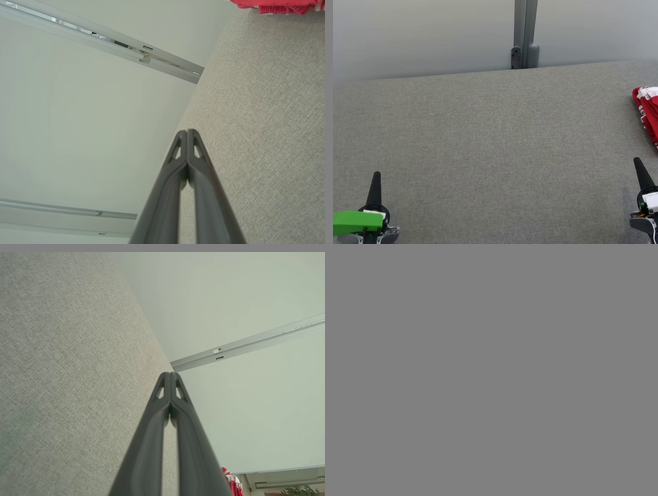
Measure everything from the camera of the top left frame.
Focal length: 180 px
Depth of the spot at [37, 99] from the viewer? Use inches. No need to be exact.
30

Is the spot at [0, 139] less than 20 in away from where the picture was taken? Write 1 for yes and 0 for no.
0

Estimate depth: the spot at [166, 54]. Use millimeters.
683

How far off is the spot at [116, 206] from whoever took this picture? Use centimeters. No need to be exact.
118

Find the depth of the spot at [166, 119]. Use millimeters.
835

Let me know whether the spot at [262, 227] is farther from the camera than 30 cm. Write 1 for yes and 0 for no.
0

